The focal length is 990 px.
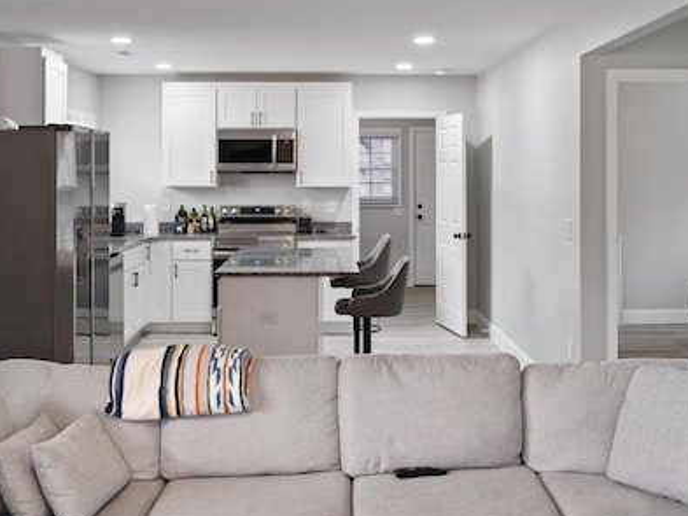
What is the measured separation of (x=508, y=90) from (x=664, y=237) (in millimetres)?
2500

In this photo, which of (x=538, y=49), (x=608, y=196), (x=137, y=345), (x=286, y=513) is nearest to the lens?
(x=286, y=513)

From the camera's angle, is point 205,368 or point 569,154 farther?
point 569,154

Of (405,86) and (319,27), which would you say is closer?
(319,27)

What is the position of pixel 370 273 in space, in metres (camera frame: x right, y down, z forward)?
(0.20, 0.12, 7.67)

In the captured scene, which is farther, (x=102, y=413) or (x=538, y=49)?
(x=538, y=49)

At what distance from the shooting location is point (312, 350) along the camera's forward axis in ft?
19.1

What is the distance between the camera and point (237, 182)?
966 cm

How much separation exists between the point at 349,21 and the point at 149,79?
3.64 m

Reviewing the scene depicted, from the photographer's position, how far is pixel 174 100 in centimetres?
920

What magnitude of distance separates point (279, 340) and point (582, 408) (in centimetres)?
283

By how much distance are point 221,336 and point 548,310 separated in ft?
7.42

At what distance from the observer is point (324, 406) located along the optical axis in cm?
329

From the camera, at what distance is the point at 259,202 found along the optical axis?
31.7 feet

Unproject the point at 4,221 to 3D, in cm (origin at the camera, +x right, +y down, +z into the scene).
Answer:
(-189, -20, 551)

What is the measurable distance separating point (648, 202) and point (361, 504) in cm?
726

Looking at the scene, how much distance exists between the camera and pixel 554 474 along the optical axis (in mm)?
3202

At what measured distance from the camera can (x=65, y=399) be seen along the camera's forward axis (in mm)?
3246

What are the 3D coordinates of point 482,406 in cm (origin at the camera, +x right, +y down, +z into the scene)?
(46, 49, 329)

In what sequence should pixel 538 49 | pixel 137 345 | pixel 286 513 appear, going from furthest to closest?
pixel 137 345, pixel 538 49, pixel 286 513

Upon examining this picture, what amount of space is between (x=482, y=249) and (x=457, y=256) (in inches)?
37.5

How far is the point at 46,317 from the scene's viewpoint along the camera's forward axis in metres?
5.52

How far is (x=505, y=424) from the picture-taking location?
3281 millimetres
